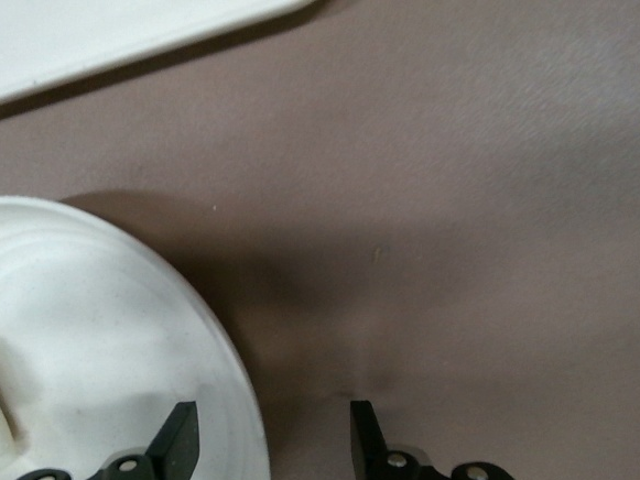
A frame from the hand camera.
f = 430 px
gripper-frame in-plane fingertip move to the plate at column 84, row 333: left 3.3 inches and up 1.1 inches
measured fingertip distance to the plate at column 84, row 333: 3.6 inches
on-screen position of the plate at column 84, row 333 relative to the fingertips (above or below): above
